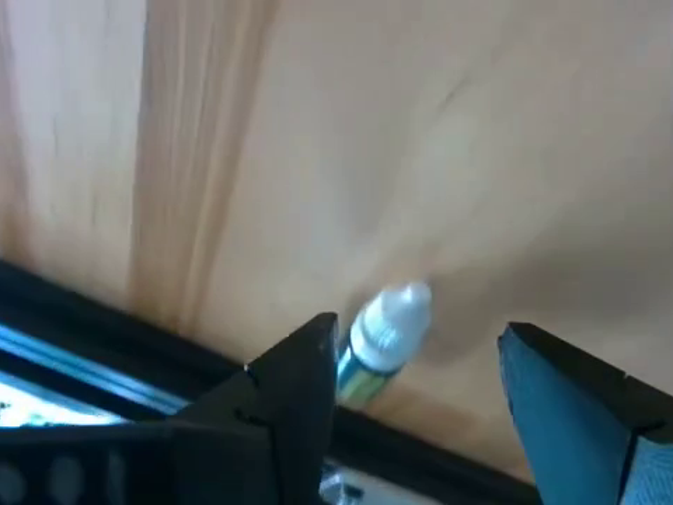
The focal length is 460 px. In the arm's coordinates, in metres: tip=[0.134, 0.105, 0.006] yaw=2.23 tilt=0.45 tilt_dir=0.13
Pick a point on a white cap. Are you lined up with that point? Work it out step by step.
White cap: pixel (393, 321)
Where the gripper would land: (433, 295)
Gap right in the picture ≈ -0.010 m
Gap up in the picture ≈ -0.006 m
Picture right, in the arm's axes = (cos(yaw), sin(yaw)) = (cos(2.23), sin(2.23)) = (-0.612, 0.790)
Picture up, in the arm's axes = (-sin(yaw), cos(yaw)) = (-0.790, -0.612)
Move = gap right · picture right + gap up · picture up = -0.010 · (-0.612, 0.790) + (-0.006) · (-0.790, -0.612) = (0.011, -0.004) m
New position = tip + move = (0.134, 0.105) + (0.011, -0.004) = (0.145, 0.101) m
Length of the move = √(0.011² + (-0.004)²) = 0.012 m
Lined up (within 0.02 m)? 0.012 < 0.02, so yes
